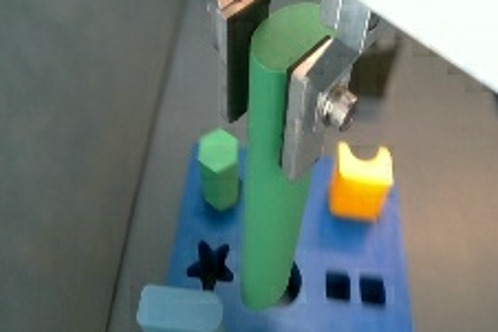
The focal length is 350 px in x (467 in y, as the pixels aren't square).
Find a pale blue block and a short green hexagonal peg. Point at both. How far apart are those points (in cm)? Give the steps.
Pale blue block: at (186, 330), depth ≈ 20.9 cm
Short green hexagonal peg: at (219, 152), depth ≈ 33.0 cm
Gap in the image plane ≈ 9.4 cm
Depth gap = 33.0 - 20.9 = 12.1 cm
Straight-line distance = √(gap in the image plane² + depth gap²) = √(9.4² + 12.1²) = 15.3 cm
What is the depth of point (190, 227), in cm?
35.4
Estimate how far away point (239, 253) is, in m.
0.340
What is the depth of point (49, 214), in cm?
33.9
